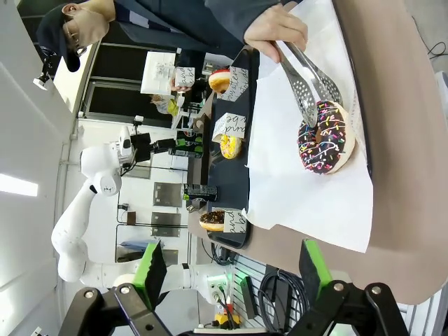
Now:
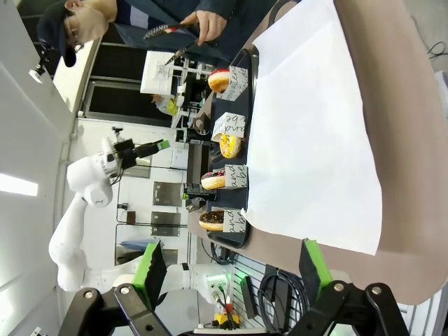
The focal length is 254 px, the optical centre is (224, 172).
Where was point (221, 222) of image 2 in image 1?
[222, 222]
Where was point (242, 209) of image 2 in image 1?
[243, 210]
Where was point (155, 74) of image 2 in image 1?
[155, 75]
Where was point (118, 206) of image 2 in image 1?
[118, 206]
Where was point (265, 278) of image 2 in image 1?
[265, 279]
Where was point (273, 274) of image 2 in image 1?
[273, 274]
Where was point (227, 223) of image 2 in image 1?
[227, 224]
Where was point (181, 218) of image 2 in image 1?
[181, 219]
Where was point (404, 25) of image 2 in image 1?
[404, 26]
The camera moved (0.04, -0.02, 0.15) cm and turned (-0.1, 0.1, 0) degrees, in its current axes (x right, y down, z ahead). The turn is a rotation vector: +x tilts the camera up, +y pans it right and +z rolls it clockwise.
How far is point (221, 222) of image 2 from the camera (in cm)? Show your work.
Same point in image 1: (222, 222)
Lens distortion: small
Without the rotation = (222, 222) rotated by (0.1, -0.1, 0) degrees = (222, 222)
Shift in x = 222 - 221 = 1 px, too small to triangulate
Depth by eye: about 62.3 cm
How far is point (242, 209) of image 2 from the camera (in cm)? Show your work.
Same point in image 1: (243, 210)
Lens distortion: small
Without the rotation = (243, 210) rotated by (0.1, -0.1, 0) degrees = (243, 210)
Shift in x = 243 - 242 = 1 px, too small to triangulate
Depth by eye: about 59.0 cm
